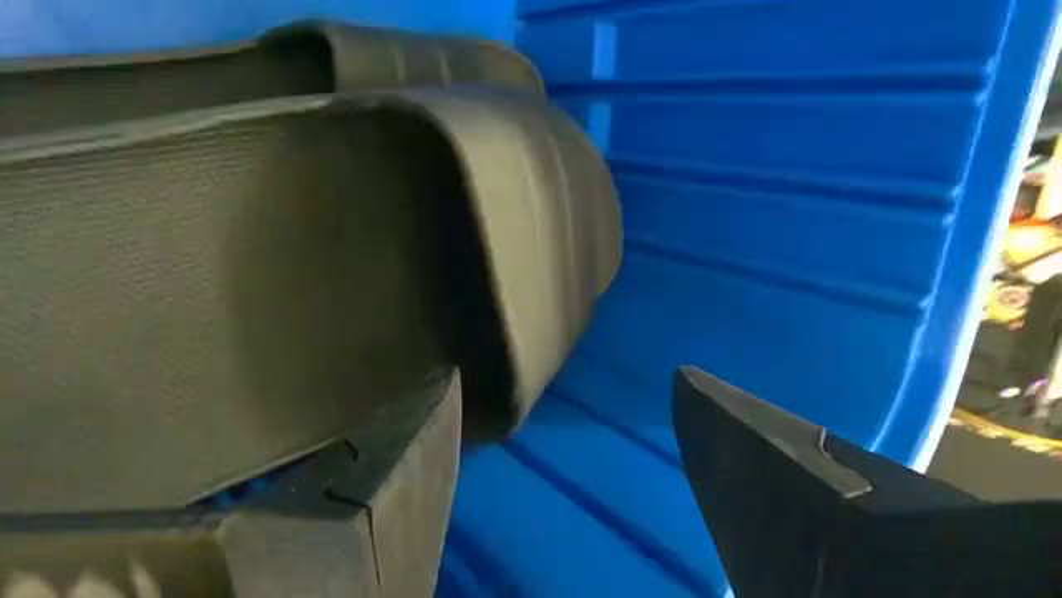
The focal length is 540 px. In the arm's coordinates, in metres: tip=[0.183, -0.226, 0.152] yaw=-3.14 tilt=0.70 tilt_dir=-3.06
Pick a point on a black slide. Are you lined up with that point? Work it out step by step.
Black slide: at (316, 57)
Going straight down, the gripper lands at: (436, 316)
Gap right in the picture ≈ -0.008 m
Gap up in the picture ≈ 0.070 m
Picture right, in the arm's axes = (cos(yaw), sin(yaw)) = (cos(-3.14), sin(-3.14)) = (-1.000, -0.002)
Picture up, in the arm's axes = (-sin(yaw), cos(yaw)) = (0.002, -1.000)
Move = gap right · picture right + gap up · picture up = -0.008 · (-1.000, -0.002) + 0.070 · (0.002, -1.000) = (0.008, -0.070) m
Target = tip + move = (0.183, -0.226) + (0.008, -0.070) = (0.191, -0.296) m
Distance to move = √(0.008² + (-0.070)²) = 0.070 m
Lined up (within 0.02 m)? 0.070 ≥ 0.02, so no
